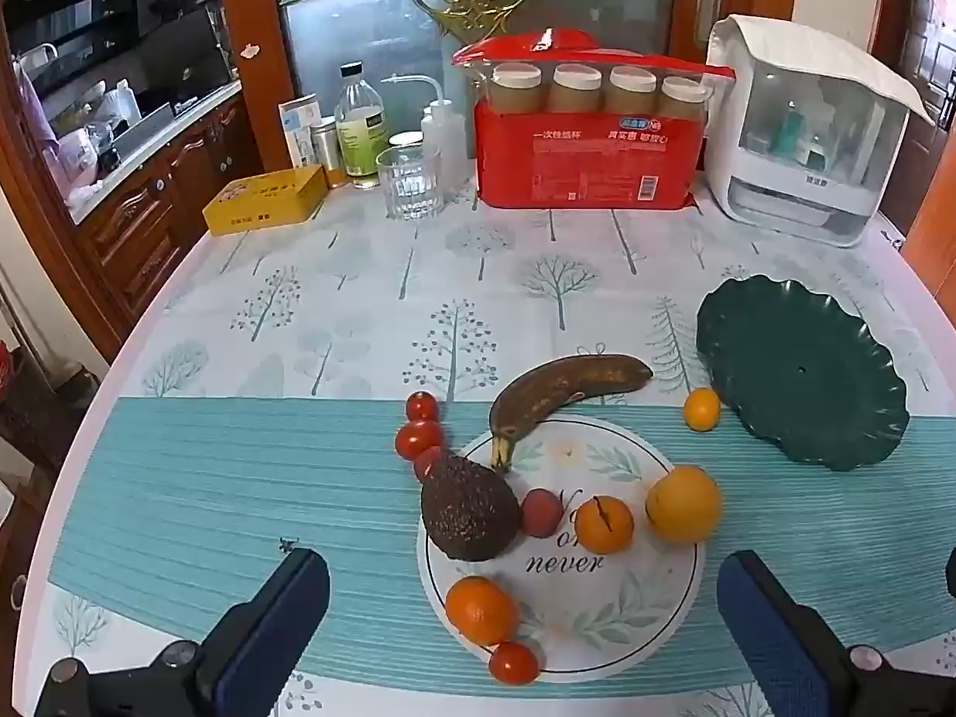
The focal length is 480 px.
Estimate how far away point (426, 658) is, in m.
0.274
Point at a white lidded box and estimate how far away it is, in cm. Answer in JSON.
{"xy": [801, 128], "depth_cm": 44.5}
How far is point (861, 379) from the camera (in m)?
0.394
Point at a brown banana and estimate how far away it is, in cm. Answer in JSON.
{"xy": [560, 389], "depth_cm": 36.6}
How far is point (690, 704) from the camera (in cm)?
25.1
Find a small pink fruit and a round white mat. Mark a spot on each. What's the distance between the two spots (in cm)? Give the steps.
Small pink fruit: at (543, 512), depth ≈ 30.8 cm
Round white mat: at (643, 616), depth ≈ 28.9 cm
Difference across the image ≈ 9.6 cm
Depth difference = 30.8 − 28.9 = 1.9 cm
Total distance = √(difference across the image² + depth difference²) = √(9.6² + 1.9²) = 9.8 cm
